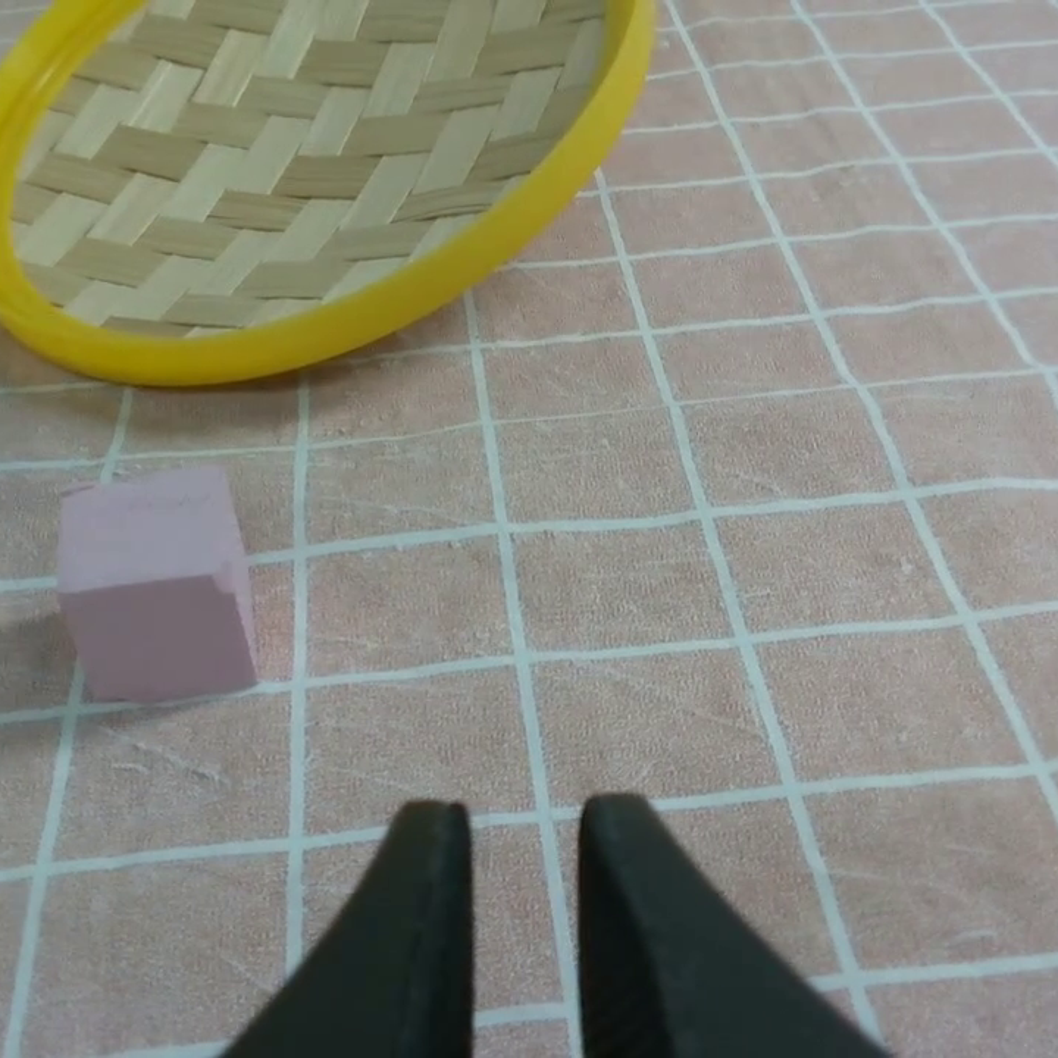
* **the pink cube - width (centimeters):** 3.6
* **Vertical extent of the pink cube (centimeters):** 3.5
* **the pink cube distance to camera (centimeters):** 25.9
